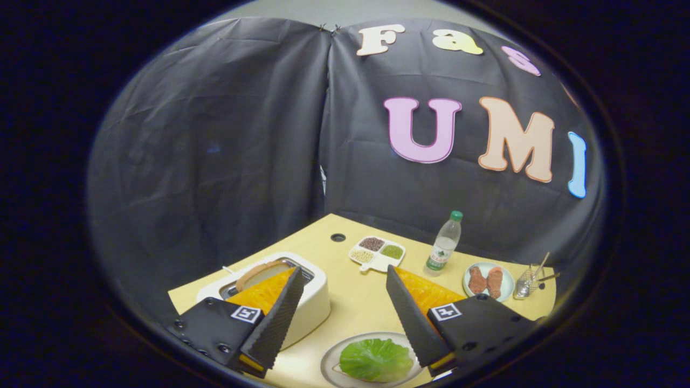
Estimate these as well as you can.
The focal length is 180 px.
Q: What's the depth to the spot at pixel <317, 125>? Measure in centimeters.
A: 69.8 centimeters
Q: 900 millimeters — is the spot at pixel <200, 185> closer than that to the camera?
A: yes
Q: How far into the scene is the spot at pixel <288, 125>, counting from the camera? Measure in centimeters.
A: 64.3 centimeters
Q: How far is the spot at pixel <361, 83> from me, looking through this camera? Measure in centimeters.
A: 61.3 centimeters
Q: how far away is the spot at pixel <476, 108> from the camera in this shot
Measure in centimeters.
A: 41.2 centimeters
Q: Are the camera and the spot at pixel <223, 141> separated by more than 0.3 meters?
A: yes
